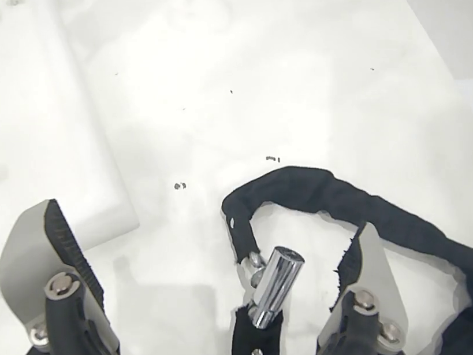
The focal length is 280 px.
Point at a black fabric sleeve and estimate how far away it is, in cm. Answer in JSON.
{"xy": [441, 239], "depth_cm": 19.3}
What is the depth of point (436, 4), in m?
1.219
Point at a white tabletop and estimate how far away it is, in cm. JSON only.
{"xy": [268, 46], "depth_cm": 27.6}
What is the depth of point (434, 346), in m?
0.184
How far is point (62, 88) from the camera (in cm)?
20.9
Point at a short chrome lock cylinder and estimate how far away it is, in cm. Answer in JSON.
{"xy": [275, 284], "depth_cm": 15.3}
